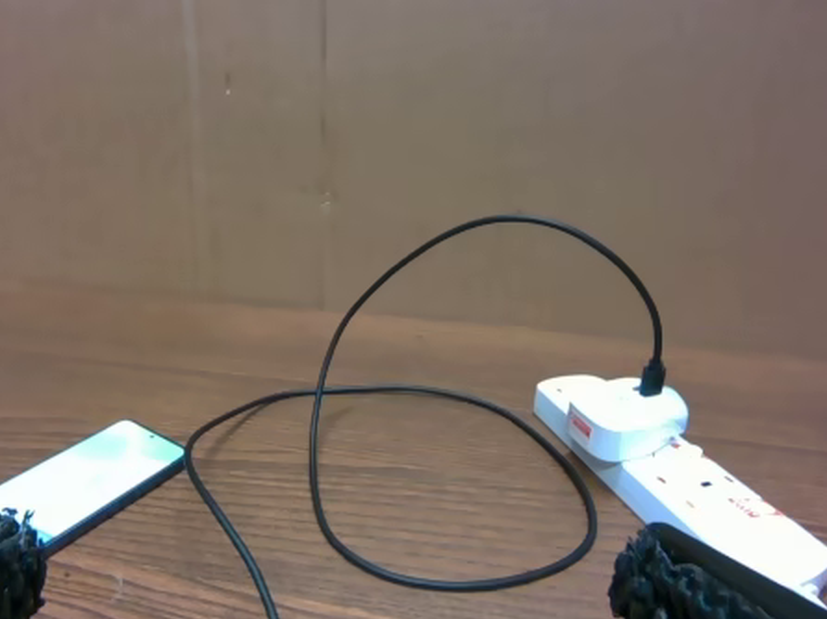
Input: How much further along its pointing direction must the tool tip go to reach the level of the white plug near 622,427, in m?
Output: 0.238
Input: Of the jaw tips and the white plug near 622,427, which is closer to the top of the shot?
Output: the white plug near 622,427
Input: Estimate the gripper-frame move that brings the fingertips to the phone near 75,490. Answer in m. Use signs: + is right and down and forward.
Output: (-0.170, +0.176, +0.227)
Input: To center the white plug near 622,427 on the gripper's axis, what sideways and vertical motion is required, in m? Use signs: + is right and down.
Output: (+0.169, +0.134)
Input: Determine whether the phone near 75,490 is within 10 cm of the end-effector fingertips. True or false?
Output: false
